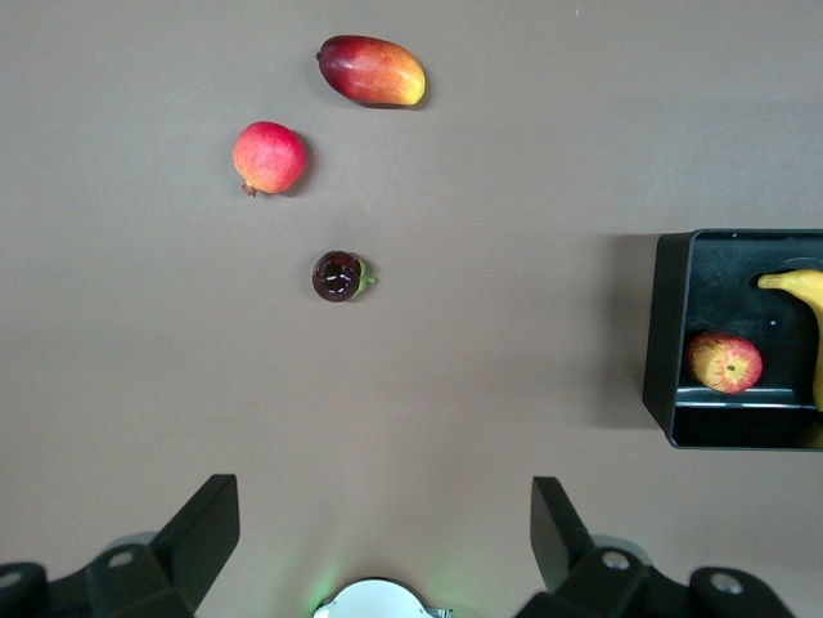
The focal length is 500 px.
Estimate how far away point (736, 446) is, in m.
0.537
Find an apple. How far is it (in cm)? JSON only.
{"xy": [725, 361], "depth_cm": 55.9}
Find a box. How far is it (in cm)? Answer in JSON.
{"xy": [669, 322], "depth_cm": 55.8}
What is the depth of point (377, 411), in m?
0.667
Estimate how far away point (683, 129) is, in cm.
57.8
